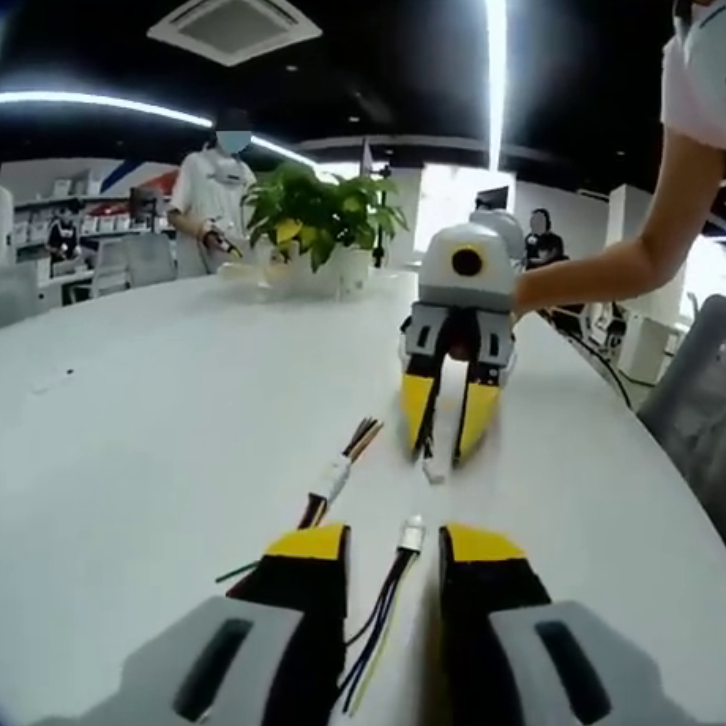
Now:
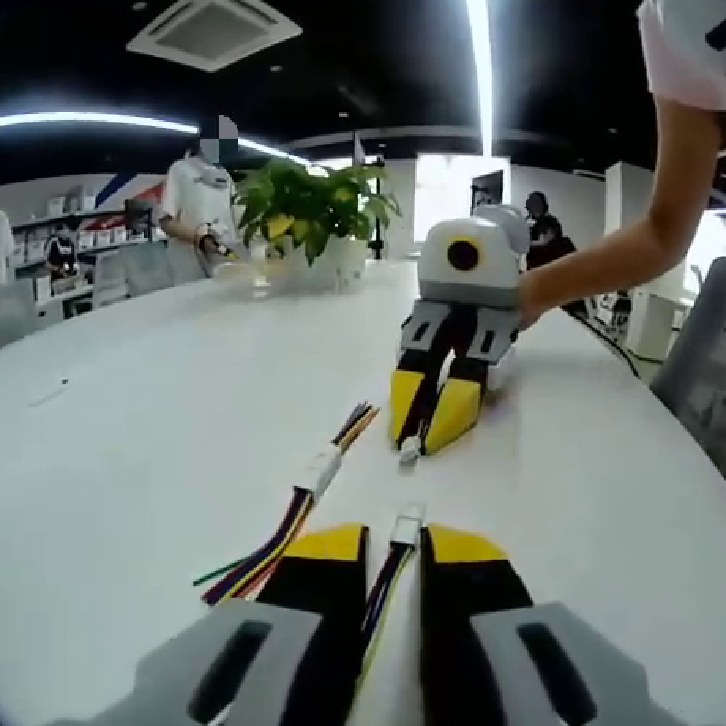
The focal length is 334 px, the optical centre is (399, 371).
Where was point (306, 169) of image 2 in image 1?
[316, 174]
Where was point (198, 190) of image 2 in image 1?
[209, 186]
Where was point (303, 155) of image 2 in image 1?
[311, 156]
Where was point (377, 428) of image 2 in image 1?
[384, 439]
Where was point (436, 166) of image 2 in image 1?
[442, 177]
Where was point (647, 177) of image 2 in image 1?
[647, 199]
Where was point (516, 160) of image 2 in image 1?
[522, 176]
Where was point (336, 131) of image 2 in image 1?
[346, 135]
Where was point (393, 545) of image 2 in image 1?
[401, 550]
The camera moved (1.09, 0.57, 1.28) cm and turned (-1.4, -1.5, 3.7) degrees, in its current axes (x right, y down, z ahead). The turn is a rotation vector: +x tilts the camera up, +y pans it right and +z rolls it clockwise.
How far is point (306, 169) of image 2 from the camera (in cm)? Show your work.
Same point in image 1: (316, 174)
Lens distortion: too large to triangulate
Depth ≈ 59.4 cm
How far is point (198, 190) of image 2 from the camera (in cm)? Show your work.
Same point in image 1: (209, 186)
Lens distortion: too large to triangulate
Depth ≈ 108.4 cm
